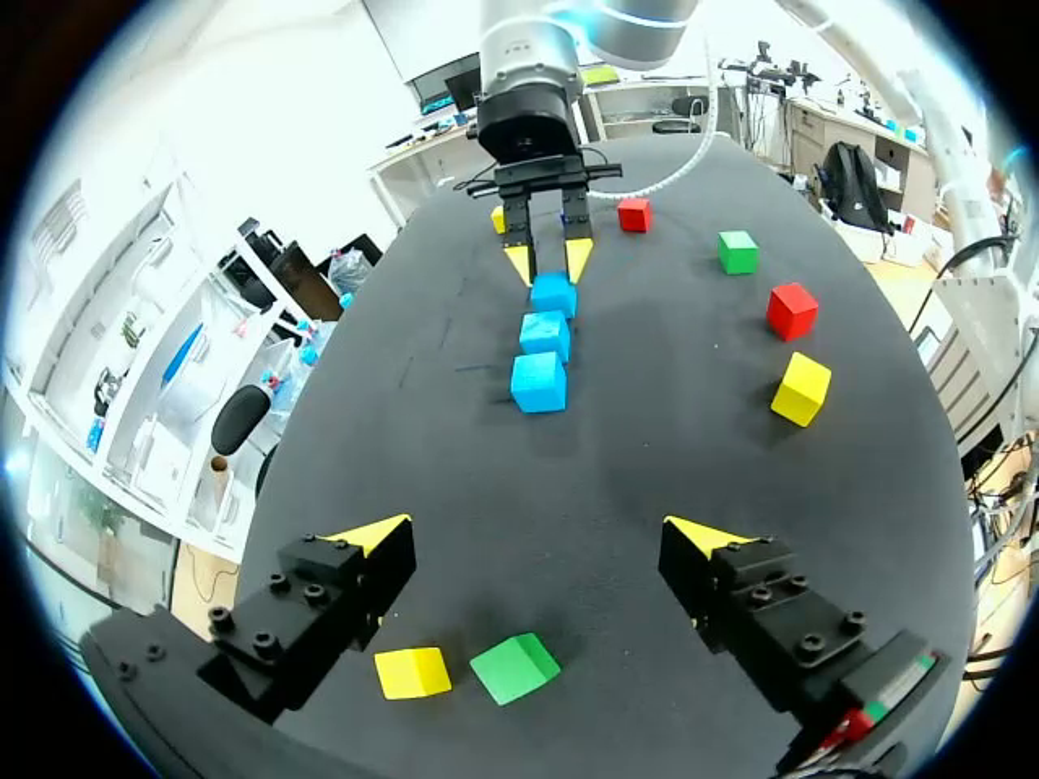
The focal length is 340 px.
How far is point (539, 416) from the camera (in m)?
0.240
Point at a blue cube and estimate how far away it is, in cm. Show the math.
Pixel: (539, 374)
Endpoints: (538, 354), (538, 411)
Apparent size = 411 - 354 = 57 px
Physical size ≈ 3.9 cm
Distance = focal length * physical size / apparent size = 340 * 3.9 / 57 = 23.3 cm
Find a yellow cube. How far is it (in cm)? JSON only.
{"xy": [799, 401], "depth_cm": 16.3}
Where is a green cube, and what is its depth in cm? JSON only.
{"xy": [737, 250], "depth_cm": 24.2}
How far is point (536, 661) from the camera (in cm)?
12.9
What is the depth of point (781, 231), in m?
0.281
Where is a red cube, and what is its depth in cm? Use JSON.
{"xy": [791, 307], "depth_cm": 19.0}
